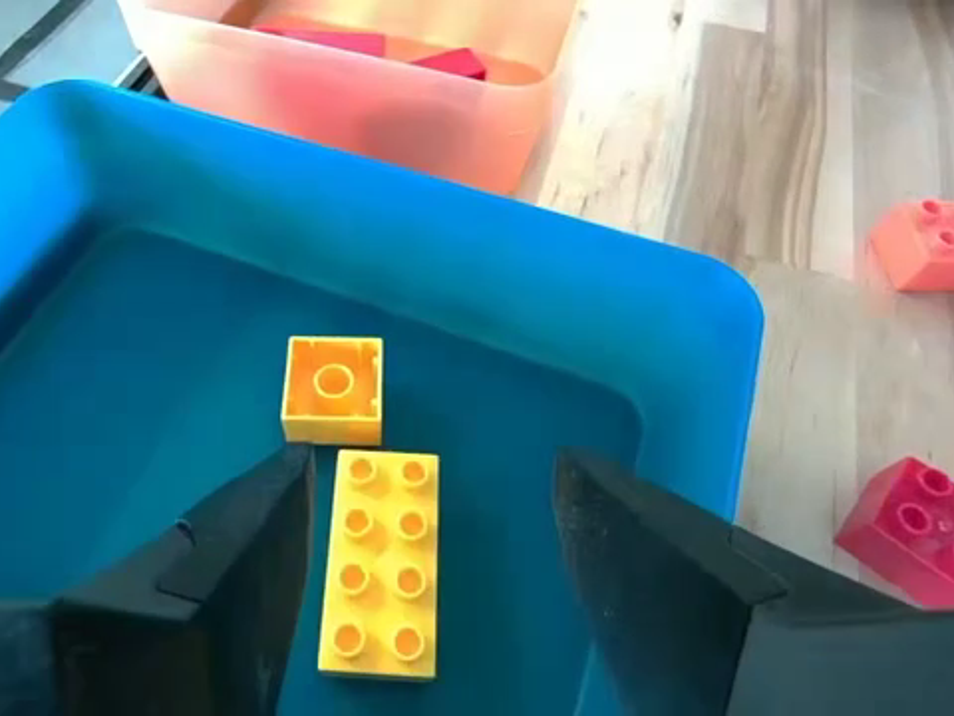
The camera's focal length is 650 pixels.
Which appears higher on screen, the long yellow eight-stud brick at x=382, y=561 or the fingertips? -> In the image, the fingertips appear higher than the long yellow eight-stud brick at x=382, y=561.
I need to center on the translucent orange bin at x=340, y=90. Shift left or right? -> It's left for the translucent orange bin at x=340, y=90.
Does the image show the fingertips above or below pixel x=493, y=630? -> The fingertips appear above pixel x=493, y=630 in the image.
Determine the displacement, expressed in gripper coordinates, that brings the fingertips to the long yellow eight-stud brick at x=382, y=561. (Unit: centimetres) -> Move the gripper 1.1 centimetres to the left, 6.1 centimetres down and 5.7 centimetres forward.
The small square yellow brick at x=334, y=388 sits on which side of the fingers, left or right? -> Left, as far as I can tell.
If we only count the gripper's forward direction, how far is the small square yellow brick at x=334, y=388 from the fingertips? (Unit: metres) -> Around 0.105 metres to go.
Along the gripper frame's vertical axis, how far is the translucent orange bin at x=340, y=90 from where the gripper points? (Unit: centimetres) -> The TCP, moving up or down in the tool frame to center on the translucent orange bin at x=340, y=90, needs to go 7.0 centimetres up.
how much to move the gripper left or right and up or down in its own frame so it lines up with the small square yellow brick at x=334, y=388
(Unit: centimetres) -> The alignment correction needed for the small square yellow brick at x=334, y=388 in the end effector's frame is 2.8 centimetres to the left and 2.7 centimetres down.
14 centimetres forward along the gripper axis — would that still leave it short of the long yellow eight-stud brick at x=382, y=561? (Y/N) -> N
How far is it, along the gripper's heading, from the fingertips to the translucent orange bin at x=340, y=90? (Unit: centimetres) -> 17.5 centimetres in the pointing direction.
